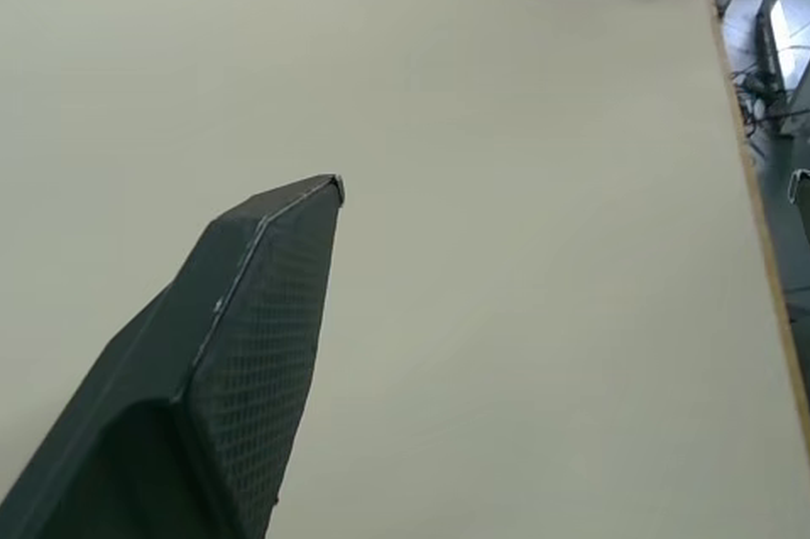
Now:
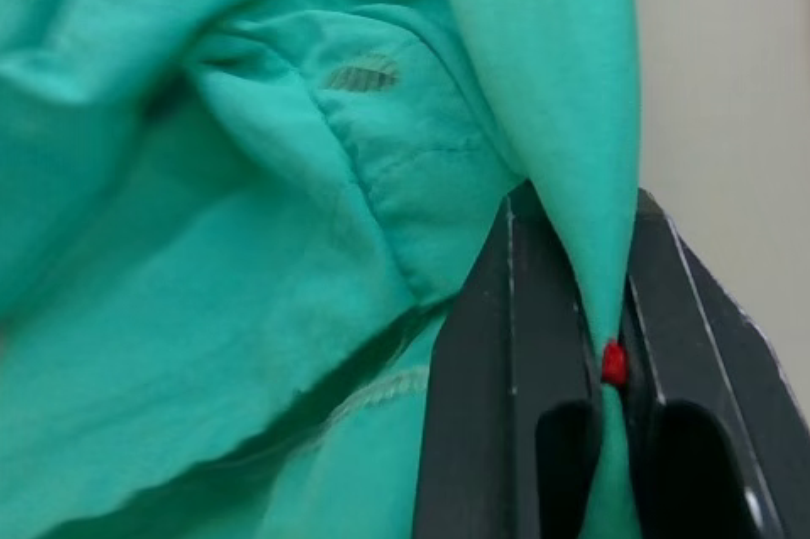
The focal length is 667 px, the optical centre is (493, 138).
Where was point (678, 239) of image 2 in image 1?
on the gripper
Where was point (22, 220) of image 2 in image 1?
out of view
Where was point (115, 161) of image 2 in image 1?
out of view
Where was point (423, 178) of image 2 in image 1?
out of view
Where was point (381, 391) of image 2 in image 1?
out of view
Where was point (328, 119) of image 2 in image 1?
out of view
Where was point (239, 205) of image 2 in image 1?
out of view
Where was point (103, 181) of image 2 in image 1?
out of view
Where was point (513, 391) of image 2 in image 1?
on the gripper
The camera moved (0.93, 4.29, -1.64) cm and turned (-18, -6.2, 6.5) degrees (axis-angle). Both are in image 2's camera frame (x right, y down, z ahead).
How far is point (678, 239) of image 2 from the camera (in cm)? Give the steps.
Same point in image 1: it moves with the camera, so can't triangulate
Depth by eye: about 7.2 cm
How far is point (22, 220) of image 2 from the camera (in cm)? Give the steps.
Same point in image 1: out of view, so can't triangulate
Depth by eye: about 14.2 cm
